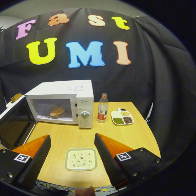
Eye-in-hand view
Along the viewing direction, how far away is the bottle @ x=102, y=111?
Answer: About 53.2 centimeters
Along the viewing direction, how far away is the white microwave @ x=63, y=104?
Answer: About 61.1 centimeters
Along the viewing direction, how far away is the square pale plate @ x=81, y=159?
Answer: About 31.4 centimeters
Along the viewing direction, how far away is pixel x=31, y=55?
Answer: About 55.8 centimeters
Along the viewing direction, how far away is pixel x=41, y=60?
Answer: About 61.4 centimeters
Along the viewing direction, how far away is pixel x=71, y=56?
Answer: About 66.1 centimeters
